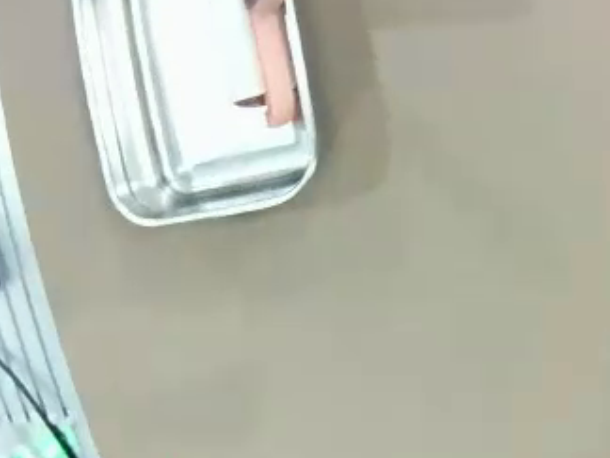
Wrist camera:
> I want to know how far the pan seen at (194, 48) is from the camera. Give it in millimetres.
414 millimetres
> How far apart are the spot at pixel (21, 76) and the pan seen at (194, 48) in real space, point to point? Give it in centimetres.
14.0 centimetres
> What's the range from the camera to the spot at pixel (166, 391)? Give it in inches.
18.5 inches
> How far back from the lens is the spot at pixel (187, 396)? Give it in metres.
0.466 metres
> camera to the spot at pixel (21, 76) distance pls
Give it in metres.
0.454 metres
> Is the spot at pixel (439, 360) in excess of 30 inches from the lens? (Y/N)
N
